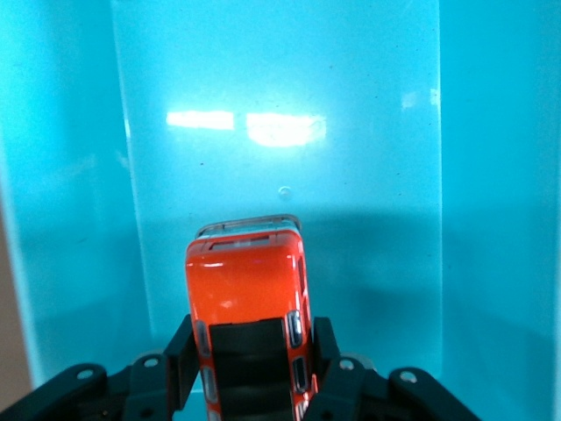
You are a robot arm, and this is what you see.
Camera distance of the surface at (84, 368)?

11.0 cm

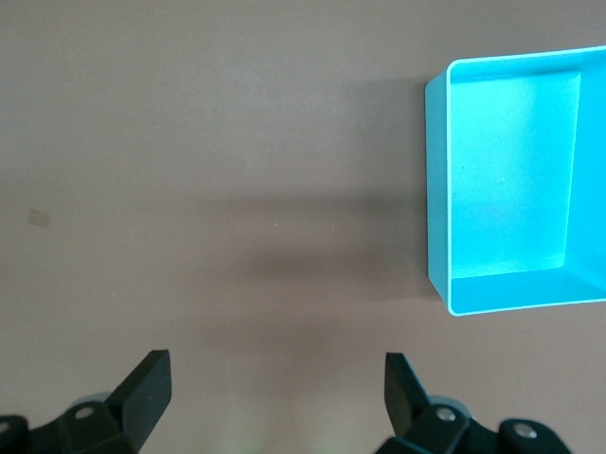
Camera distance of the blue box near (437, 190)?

49.3 cm

